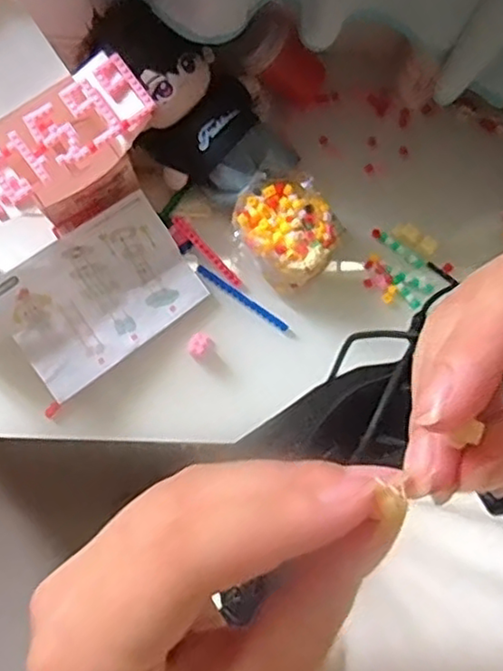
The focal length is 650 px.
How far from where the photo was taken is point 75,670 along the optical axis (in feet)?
0.486

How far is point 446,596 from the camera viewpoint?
269mm

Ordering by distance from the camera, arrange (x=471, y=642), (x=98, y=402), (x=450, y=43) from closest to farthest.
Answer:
1. (x=471, y=642)
2. (x=450, y=43)
3. (x=98, y=402)

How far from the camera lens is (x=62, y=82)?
54.5cm

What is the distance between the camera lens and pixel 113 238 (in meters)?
0.575

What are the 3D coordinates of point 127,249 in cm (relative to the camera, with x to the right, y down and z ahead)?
(-11.4, -7.9, 58.3)

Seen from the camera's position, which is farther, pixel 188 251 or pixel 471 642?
pixel 188 251

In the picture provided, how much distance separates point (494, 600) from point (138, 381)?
1.348 feet

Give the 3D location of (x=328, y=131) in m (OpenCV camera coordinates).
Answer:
(0.079, -0.210, 0.650)

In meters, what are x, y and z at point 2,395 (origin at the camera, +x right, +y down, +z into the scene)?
(-0.232, 0.055, 0.602)

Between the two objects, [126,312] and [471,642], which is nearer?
[471,642]

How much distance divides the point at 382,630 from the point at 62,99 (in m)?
0.464

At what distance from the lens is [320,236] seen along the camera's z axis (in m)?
0.583

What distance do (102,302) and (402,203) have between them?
0.311 m

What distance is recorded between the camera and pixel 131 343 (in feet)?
1.944

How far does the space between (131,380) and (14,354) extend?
11.2 cm

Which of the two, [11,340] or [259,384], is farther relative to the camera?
[259,384]

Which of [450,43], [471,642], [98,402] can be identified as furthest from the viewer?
[98,402]

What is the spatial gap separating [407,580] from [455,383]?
0.170 metres

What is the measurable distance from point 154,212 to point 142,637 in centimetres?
48.4

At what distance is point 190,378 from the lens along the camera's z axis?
616 millimetres

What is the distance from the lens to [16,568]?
1.374 metres

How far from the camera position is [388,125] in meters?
0.656
